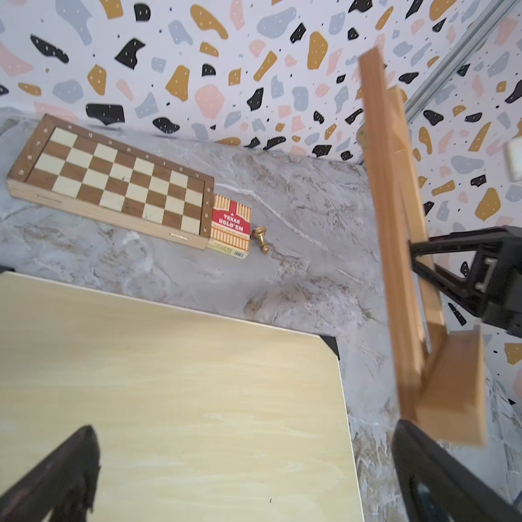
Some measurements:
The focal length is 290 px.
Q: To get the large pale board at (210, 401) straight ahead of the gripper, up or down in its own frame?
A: You'd move down.
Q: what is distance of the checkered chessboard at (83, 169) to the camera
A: 0.373 metres from the camera.
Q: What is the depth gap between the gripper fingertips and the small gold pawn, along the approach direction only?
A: Approx. 0.395 metres.
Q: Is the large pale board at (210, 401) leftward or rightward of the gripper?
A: Hmm, left.
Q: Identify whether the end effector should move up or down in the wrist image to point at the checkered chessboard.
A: I'd say up.
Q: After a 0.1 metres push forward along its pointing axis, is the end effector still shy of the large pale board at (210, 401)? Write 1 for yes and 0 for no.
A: 1
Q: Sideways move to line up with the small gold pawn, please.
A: 0.020 metres to the right or so.
